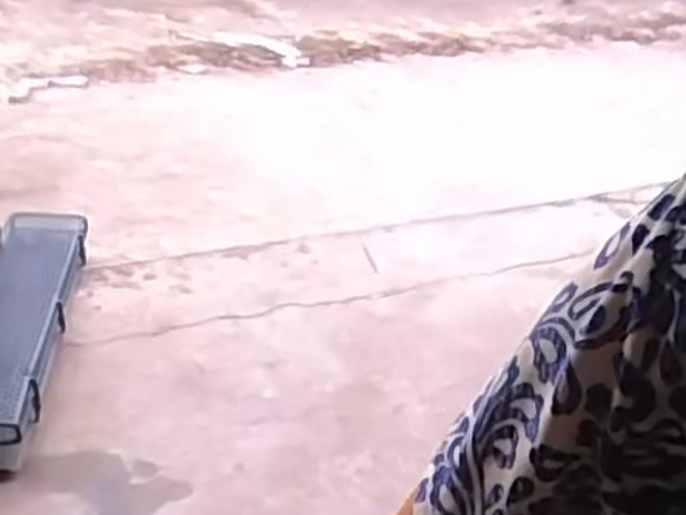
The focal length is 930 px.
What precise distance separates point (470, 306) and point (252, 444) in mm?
576

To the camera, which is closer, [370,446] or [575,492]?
[575,492]

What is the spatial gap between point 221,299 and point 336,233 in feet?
1.253

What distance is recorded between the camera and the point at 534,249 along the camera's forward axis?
2065 mm

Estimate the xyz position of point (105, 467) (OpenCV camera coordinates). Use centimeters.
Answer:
(-36.2, 32.1, 140.5)

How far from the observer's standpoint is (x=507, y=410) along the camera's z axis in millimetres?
311

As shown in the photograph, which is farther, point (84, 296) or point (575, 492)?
point (84, 296)

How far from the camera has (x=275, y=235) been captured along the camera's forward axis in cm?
202.1

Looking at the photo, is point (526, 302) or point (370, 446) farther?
point (526, 302)

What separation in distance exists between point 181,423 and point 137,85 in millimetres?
1619

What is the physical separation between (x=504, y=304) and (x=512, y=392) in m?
1.555

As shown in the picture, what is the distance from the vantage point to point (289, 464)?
4.786 feet

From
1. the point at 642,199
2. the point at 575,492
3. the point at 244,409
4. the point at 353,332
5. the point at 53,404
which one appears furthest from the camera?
the point at 642,199

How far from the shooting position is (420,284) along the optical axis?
1.936 metres

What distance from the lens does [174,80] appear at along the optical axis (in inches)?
113.71

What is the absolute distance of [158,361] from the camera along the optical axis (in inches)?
65.30

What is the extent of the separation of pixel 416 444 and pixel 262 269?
589mm

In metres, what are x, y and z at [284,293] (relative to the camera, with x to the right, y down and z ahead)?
(-0.117, 0.072, 1.838)

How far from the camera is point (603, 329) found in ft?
0.872

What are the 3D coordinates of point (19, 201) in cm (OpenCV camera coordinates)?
(-78.5, -13.6, 223.0)

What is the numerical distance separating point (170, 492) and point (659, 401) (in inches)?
48.41

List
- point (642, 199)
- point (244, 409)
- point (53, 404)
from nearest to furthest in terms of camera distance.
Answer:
1. point (53, 404)
2. point (244, 409)
3. point (642, 199)

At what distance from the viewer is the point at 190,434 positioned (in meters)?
1.506
